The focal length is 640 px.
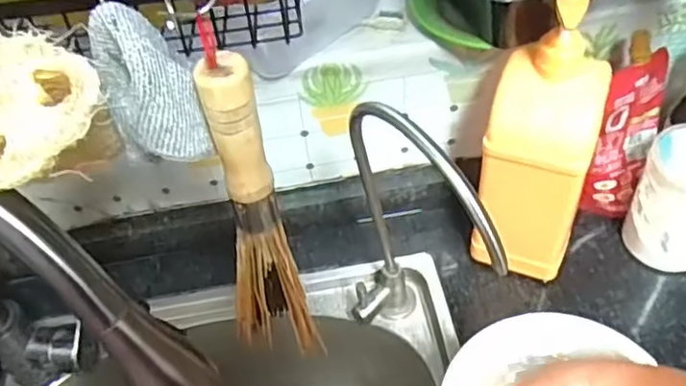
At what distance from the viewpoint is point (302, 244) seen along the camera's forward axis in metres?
0.703

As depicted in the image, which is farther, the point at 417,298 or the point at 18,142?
the point at 417,298

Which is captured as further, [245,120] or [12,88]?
[245,120]

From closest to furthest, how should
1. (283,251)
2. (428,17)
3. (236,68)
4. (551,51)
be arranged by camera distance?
(236,68), (283,251), (551,51), (428,17)

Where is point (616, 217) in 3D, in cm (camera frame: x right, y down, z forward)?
(28.8, 2.6, 67.9)

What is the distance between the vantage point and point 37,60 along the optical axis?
0.994 ft

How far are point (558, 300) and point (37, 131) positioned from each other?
0.508 m

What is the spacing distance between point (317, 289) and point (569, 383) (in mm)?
283

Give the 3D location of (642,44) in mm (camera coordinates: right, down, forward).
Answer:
(265, -132, 572)

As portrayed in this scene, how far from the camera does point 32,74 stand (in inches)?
11.86

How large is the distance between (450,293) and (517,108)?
21.0 cm

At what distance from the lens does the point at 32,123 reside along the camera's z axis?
0.293m

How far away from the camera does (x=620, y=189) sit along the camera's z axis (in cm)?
66.4

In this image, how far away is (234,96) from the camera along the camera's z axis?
33.7 cm

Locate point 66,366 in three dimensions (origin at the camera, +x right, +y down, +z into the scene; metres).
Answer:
(-0.249, 0.157, 0.582)

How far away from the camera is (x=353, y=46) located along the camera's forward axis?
1.876 feet

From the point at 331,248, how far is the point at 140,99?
15.40 inches

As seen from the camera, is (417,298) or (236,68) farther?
(417,298)

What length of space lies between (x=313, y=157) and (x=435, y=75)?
0.484 feet

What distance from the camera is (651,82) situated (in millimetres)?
595

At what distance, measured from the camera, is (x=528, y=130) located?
20.64 inches

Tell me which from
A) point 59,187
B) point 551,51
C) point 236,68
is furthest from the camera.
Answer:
point 59,187

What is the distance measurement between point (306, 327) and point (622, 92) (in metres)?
0.357
